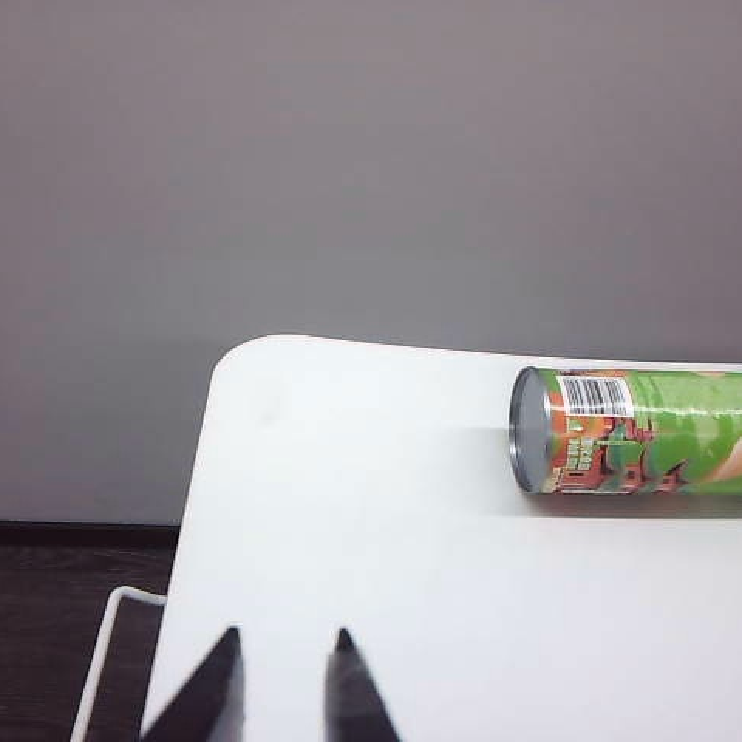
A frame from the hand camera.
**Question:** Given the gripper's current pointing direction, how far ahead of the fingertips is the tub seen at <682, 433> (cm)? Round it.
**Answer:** 22

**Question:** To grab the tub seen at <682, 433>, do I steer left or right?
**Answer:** right

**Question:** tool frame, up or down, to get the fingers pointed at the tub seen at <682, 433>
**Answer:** down

